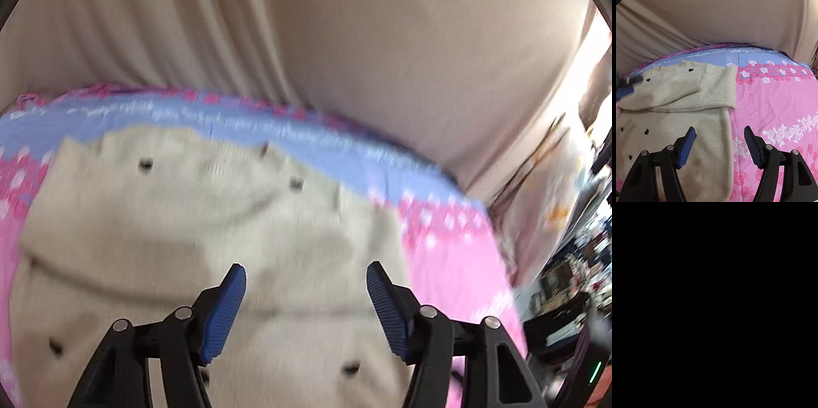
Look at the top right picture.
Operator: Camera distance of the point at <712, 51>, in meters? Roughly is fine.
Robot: 0.48 m
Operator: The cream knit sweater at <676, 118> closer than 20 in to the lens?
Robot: Yes
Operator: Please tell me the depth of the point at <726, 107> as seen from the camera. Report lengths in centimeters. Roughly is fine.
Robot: 26 cm
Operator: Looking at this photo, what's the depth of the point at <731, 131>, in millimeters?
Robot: 223 mm
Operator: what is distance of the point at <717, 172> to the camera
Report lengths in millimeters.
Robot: 173 mm
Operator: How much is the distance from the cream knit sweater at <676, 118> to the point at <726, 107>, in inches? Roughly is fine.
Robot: 6 in
